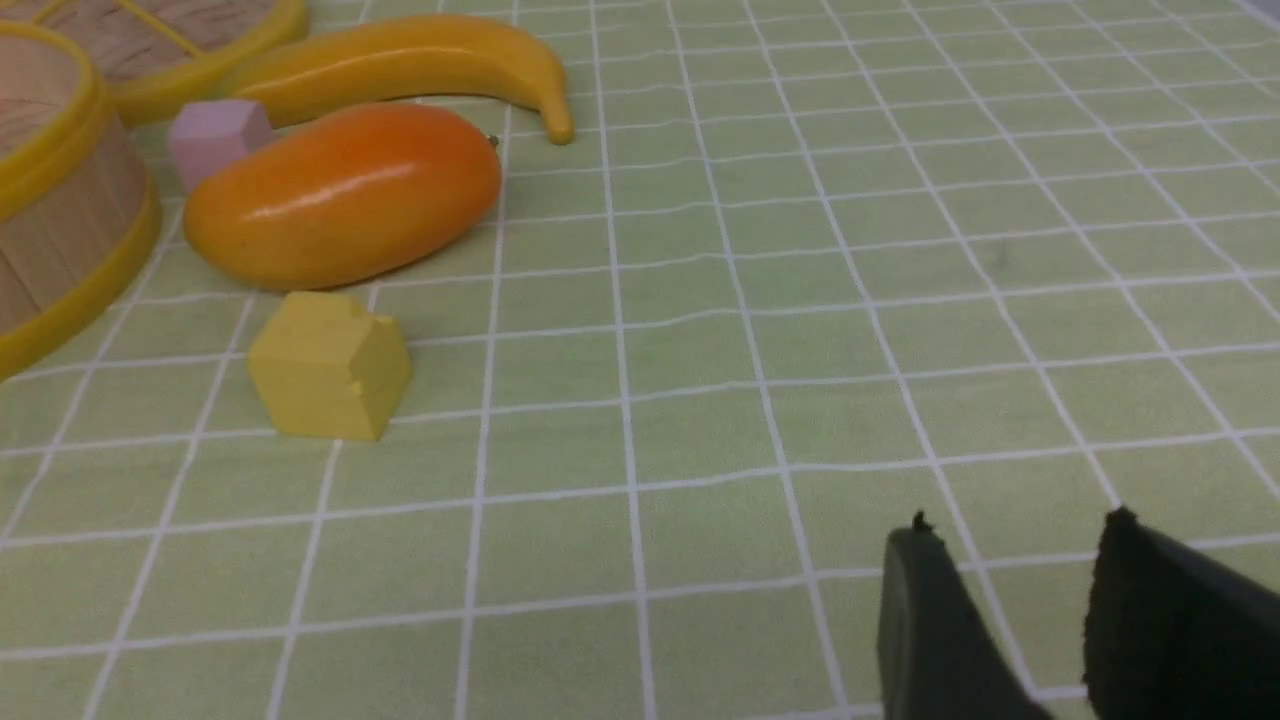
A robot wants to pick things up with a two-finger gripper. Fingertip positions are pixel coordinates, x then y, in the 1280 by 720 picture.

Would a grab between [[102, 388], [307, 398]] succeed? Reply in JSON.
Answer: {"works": false, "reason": "finger_hits_object"}

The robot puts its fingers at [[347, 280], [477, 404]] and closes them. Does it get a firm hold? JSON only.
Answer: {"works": false, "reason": "blocked"}

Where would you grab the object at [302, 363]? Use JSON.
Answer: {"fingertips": [[242, 376], [450, 381]]}

